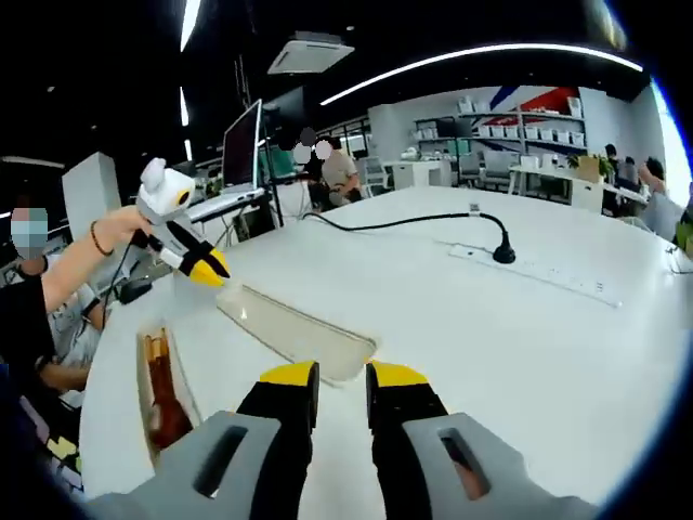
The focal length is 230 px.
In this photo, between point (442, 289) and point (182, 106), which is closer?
point (442, 289)

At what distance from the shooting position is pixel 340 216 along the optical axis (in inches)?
25.25

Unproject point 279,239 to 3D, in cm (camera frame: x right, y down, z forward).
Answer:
(-15.1, -4.8, 53.1)

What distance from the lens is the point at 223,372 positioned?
17.6 cm

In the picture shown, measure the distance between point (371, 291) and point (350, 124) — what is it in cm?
621.5

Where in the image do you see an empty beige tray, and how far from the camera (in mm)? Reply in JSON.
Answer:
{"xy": [292, 329], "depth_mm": 226}

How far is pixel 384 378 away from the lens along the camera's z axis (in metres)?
0.09

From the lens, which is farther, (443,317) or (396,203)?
(396,203)

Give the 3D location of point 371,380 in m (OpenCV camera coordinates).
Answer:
(0.012, 0.052, 0.087)

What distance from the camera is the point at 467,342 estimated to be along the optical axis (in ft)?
0.56

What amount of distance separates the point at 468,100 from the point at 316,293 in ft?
17.10

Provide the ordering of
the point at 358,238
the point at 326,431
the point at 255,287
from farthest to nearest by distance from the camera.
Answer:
the point at 358,238
the point at 255,287
the point at 326,431

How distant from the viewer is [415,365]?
0.531ft

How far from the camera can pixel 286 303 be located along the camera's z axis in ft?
0.88

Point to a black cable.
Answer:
(401, 223)

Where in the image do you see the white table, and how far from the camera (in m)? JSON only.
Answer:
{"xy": [488, 347], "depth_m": 0.157}

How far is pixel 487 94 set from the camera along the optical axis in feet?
10.04

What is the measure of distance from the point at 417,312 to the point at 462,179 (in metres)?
3.99

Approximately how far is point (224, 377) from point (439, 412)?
187 millimetres

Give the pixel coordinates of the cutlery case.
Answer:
(141, 379)

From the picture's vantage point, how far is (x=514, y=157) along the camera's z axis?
119.40 inches
